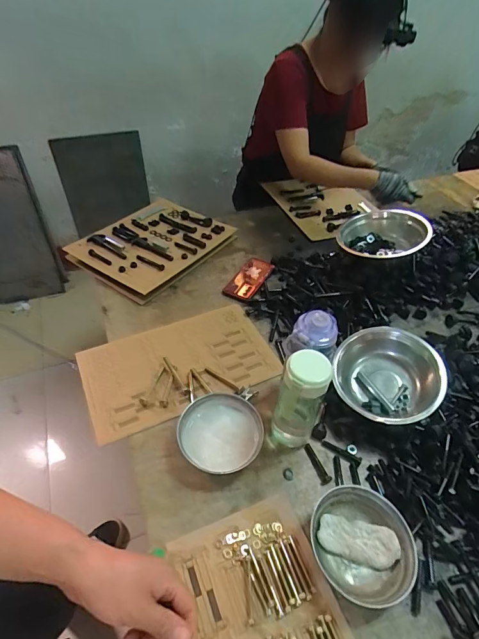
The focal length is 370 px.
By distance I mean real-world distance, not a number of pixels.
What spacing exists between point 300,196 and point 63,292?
4.557ft

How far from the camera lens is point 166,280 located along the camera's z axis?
0.961m

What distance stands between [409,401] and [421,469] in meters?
0.122

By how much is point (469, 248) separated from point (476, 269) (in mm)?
67

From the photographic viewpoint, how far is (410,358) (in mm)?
716

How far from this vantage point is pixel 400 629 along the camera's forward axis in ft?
1.633

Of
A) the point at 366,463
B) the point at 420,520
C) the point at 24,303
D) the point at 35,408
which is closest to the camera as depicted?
the point at 420,520

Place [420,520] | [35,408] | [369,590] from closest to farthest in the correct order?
[369,590] → [420,520] → [35,408]

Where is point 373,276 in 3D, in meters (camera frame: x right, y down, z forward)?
(0.339, -0.108, 0.928)

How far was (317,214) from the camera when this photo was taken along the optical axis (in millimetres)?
1317

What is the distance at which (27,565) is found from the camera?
0.329 m

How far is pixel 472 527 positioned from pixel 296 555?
0.936ft

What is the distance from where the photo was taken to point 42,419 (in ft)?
4.980

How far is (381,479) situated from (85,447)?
47.82 inches

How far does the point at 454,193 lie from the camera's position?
165.0cm

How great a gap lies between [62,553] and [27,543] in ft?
0.106

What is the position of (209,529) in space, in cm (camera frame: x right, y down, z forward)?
(-4.6, 32.5, 56.6)

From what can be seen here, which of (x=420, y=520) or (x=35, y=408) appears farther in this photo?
(x=35, y=408)

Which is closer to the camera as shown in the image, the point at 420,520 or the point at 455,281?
the point at 420,520

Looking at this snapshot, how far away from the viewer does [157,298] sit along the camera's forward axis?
93.8 centimetres

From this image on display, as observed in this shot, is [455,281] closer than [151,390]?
No

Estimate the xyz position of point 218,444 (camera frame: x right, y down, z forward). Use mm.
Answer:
(-38, 218, 641)

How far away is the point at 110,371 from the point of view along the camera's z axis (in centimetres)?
76.7
